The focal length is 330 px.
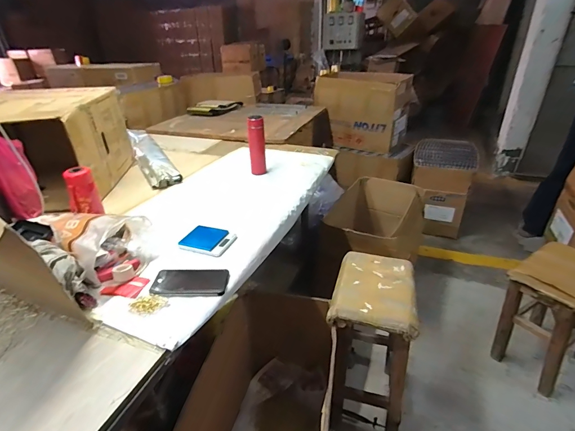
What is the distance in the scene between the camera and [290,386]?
4.163 feet

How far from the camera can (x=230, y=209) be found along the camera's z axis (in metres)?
1.07

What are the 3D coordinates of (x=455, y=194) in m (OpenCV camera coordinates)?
(1.105, -0.142, 2.215)

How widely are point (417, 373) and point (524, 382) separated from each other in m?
0.41

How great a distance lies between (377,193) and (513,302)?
86.8 cm

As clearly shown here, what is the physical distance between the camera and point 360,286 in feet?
3.42

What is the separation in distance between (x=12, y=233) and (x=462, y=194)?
2333mm

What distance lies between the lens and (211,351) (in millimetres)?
877

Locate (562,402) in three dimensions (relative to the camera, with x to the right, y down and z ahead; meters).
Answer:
(1.074, 0.729, 1.328)

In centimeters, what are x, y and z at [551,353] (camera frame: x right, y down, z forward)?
(99.2, 51.8, 127.9)

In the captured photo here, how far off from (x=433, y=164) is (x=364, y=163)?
500 millimetres

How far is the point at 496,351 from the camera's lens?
1468mm

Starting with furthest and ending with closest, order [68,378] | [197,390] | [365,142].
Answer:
1. [365,142]
2. [197,390]
3. [68,378]

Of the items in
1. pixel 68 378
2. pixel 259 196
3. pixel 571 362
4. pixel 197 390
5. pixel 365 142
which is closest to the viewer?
pixel 68 378

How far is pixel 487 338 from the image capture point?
1.56 metres

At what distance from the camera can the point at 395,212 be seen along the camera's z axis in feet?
6.05

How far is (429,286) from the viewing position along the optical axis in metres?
2.00

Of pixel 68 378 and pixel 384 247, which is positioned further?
pixel 384 247

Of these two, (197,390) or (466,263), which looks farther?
(466,263)

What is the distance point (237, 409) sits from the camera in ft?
3.78

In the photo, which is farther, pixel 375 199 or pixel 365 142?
pixel 365 142

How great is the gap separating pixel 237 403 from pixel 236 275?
668 millimetres

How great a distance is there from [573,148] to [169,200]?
242.9 cm
